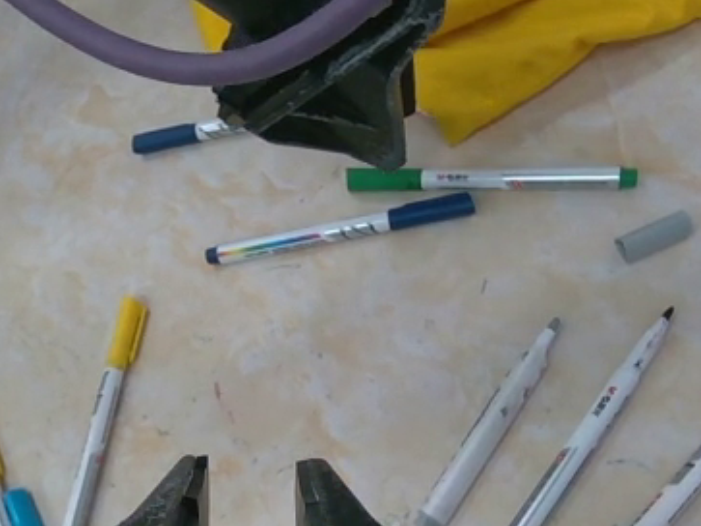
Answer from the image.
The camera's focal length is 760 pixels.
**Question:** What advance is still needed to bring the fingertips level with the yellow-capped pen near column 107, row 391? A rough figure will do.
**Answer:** 17 centimeters.

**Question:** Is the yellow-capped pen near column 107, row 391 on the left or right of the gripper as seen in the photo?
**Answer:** Left.

